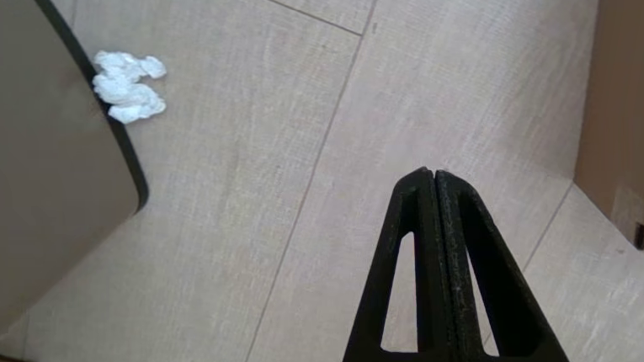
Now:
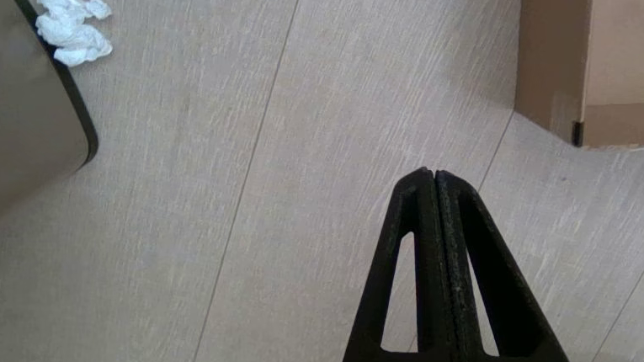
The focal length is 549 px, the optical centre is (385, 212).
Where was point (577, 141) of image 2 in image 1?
[641, 245]
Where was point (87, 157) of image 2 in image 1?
[138, 206]
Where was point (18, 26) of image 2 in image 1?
[76, 84]
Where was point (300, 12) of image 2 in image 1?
[354, 75]
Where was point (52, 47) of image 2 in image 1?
[108, 105]
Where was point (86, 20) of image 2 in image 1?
[141, 79]
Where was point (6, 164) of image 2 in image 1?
[56, 238]
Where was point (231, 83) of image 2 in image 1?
[281, 142]
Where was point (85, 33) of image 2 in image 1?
[140, 91]
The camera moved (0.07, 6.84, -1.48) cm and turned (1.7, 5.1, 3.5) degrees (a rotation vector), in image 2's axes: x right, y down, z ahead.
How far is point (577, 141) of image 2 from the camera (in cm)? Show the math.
In image 1: (641, 245)
Lens distortion: small
Corrected for the turn = (641, 245) rotated by (-1.7, -5.1, -3.5) degrees = (586, 246)
Disparity in y = 246 - 141 = 105 px
Pixels from centre = 246 - 212 = 34 px
Depth = (focal length × move down - pixels from centre × move ahead) / disparity = (549 × 6.84 - 34 × (-1.48)) / 105 = (3755.16 - (-50.32)) / 105 = 3805.48 / 105 = 36.2 cm
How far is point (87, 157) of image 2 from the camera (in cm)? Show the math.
In image 1: (138, 206)
Lens distortion: small
Corrected for the turn = (138, 206) rotated by (-1.7, -5.1, -3.5) degrees = (77, 240)
Disparity in y = 240 - 157 = 83 px
Pixels from centre = 240 - 212 = 28 px
Depth = (focal length × move down - pixels from centre × move ahead) / disparity = (549 × 6.84 - 28 × (-1.48)) / 83 = (3755.16 - (-41.44)) / 83 = 3796.6 / 83 = 45.7 cm
